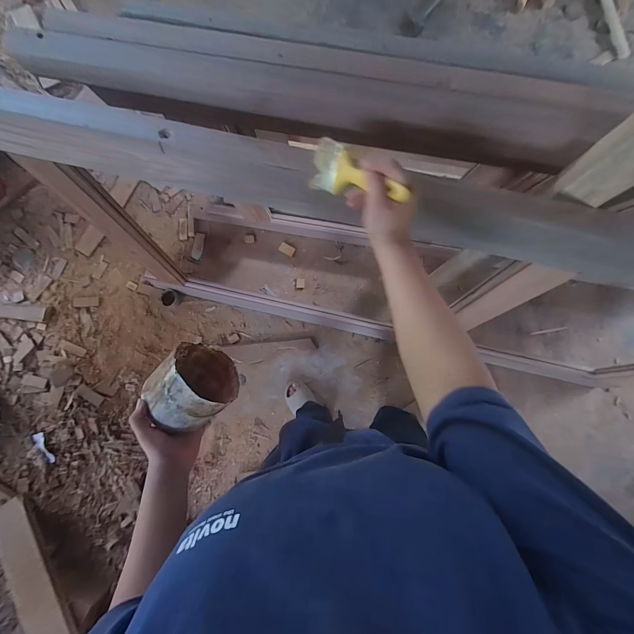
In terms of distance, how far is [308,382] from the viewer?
139.7 centimetres

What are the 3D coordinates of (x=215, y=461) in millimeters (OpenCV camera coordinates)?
(-444, 633, 1352)

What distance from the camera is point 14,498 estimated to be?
51.53 inches

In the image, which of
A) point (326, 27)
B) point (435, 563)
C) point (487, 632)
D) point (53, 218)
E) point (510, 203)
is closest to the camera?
point (487, 632)

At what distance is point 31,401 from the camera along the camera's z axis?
1425 mm

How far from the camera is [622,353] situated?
1425mm

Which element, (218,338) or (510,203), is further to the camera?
(218,338)

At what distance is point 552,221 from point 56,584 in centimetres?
209.3

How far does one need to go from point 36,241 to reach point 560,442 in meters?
2.652

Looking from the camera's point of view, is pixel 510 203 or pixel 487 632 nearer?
pixel 487 632

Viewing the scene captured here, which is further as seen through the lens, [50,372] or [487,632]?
[50,372]

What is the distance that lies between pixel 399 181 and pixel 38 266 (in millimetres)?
1854

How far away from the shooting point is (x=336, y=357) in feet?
4.644

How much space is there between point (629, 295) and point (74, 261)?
262.2cm

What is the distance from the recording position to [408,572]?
17.0cm

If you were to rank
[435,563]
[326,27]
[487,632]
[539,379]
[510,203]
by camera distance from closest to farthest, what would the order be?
[487,632], [435,563], [510,203], [539,379], [326,27]

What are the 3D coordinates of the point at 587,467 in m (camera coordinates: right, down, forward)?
(1.200, 0.666, 1.366)

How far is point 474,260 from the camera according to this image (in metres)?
0.826

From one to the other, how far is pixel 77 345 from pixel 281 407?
98.6 cm

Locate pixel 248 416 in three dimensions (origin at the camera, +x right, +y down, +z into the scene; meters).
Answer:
(-0.309, 0.451, 1.389)

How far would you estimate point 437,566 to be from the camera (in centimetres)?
17.0

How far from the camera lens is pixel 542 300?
138.0 cm

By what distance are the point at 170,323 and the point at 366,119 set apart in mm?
1204
